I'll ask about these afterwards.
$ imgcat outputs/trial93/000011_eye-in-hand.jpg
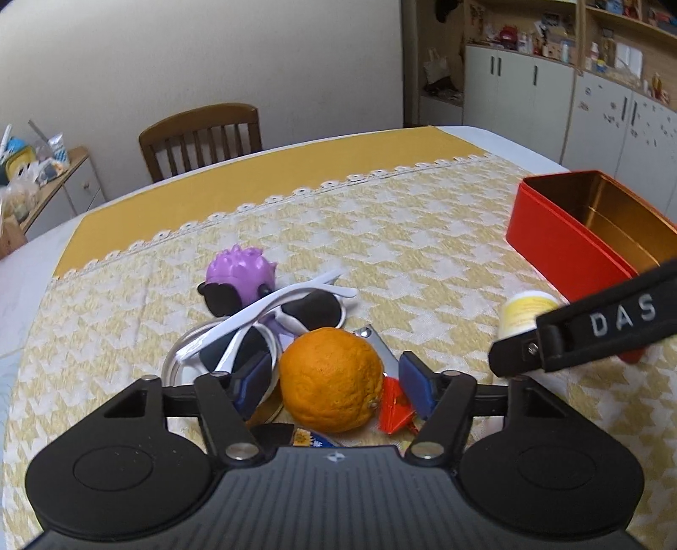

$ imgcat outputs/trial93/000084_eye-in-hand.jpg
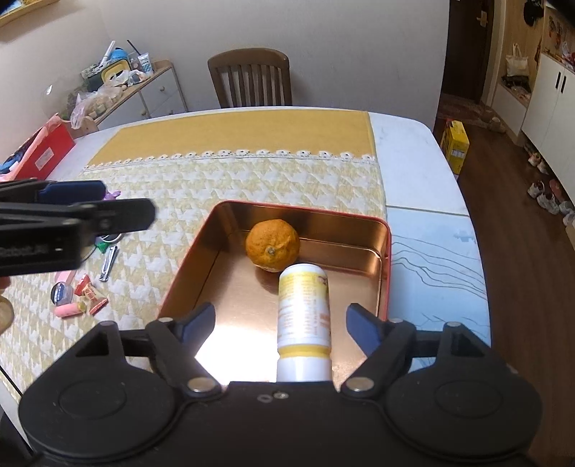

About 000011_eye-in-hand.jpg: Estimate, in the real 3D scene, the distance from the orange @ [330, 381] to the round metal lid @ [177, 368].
9.2cm
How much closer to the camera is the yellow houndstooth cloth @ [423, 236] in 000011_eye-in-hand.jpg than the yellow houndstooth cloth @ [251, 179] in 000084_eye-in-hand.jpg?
10.5cm
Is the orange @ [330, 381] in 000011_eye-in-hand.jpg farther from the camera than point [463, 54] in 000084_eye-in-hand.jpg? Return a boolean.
false
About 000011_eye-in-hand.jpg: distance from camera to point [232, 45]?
82.5cm
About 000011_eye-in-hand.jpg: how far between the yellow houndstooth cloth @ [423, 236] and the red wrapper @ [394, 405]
18.4cm
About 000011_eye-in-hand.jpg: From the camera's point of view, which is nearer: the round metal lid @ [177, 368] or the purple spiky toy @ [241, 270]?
the round metal lid
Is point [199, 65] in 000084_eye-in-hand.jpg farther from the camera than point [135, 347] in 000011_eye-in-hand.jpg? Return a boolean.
true
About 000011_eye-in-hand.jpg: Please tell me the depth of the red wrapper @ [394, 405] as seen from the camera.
14.7cm
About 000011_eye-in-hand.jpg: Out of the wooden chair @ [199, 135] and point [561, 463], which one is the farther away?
the wooden chair @ [199, 135]
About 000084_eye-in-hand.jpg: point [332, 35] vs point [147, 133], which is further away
point [332, 35]
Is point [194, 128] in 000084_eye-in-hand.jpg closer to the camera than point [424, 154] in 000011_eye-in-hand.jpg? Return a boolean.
false
